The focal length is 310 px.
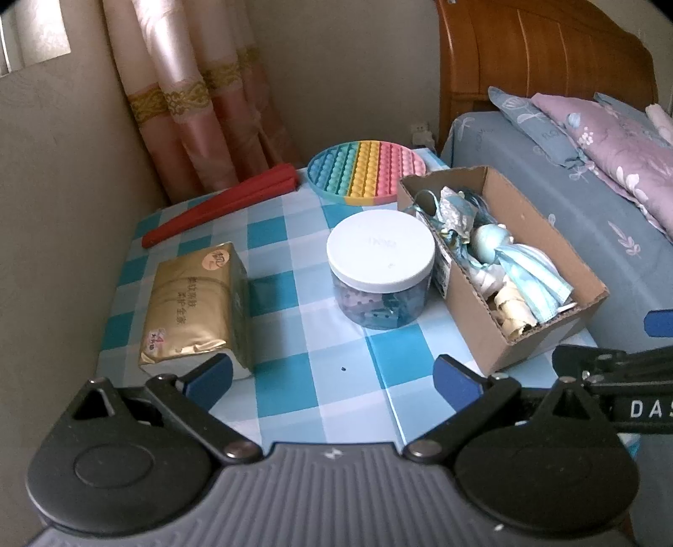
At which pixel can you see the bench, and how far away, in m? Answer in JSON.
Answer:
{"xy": [294, 391], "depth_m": 0.269}

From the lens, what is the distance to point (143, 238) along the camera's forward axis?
1.454 feet

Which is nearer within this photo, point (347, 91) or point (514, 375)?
point (514, 375)

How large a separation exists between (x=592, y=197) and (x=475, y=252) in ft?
1.982

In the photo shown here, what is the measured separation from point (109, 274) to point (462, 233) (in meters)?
0.472

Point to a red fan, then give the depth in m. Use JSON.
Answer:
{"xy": [223, 204], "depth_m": 0.462}

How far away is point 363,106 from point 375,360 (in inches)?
43.13

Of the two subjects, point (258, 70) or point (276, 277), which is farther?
point (258, 70)

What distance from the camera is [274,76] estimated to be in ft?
3.023

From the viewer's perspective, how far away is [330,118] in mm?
1087

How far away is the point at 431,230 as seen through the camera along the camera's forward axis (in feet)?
0.949

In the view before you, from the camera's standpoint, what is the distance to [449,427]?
0.067 metres

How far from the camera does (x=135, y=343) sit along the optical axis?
32.1 centimetres

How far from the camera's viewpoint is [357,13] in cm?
79.3

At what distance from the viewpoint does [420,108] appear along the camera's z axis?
110.8 cm

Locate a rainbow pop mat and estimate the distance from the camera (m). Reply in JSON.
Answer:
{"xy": [365, 170], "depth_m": 0.482}

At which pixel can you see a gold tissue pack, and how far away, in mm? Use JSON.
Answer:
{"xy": [193, 307], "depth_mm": 266}

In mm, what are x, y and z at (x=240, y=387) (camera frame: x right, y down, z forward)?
(-88, 98, 276)

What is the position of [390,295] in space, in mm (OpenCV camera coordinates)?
(48, 10, 262)

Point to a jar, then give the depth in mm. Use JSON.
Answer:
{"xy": [380, 269], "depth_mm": 259}

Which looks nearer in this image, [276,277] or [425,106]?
[276,277]

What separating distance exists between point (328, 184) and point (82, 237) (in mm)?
378
